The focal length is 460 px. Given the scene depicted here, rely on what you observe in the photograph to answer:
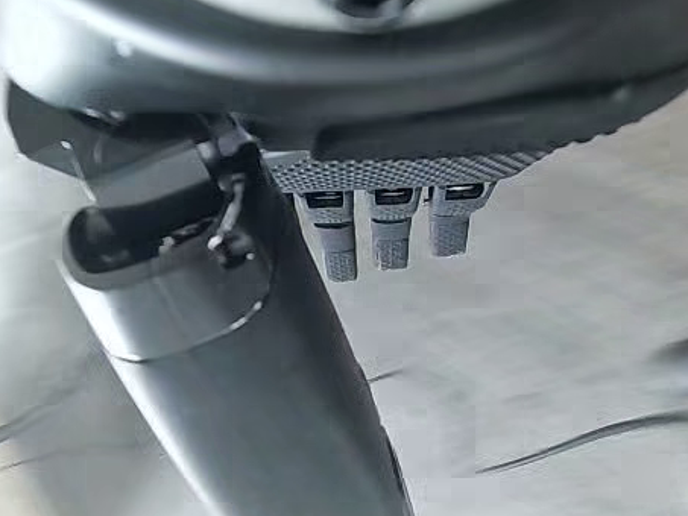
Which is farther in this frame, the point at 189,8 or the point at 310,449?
the point at 310,449

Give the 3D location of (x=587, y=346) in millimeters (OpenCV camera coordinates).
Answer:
(297, 110, 562)

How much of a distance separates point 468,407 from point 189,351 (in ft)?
2.10

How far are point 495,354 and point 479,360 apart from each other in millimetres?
25

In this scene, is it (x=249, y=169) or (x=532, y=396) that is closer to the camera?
(x=249, y=169)

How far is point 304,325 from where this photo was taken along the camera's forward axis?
2.47 inches

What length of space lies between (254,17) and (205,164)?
1.8 centimetres

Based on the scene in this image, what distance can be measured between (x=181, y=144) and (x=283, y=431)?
0.04 metres

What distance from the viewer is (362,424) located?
0.07 meters

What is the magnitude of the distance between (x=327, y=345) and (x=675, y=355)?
59.4 cm

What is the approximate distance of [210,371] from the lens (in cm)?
6.0

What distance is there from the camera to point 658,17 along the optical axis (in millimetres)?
48

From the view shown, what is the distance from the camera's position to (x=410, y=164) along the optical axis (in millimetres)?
89

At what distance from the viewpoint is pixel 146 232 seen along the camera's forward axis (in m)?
0.06

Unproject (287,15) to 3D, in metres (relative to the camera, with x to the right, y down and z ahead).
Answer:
(-0.005, -0.023, 0.045)

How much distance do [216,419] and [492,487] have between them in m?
0.65

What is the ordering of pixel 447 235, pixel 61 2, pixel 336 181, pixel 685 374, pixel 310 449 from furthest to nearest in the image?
pixel 685 374
pixel 447 235
pixel 336 181
pixel 310 449
pixel 61 2

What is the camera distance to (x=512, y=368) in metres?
0.60

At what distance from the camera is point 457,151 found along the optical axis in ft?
0.21

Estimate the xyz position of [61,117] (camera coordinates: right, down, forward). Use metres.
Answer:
(-0.033, -0.016, 0.055)

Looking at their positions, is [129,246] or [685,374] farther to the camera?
[685,374]

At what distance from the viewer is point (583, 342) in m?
0.56

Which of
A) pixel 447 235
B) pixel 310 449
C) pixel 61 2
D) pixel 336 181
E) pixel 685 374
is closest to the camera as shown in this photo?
pixel 61 2
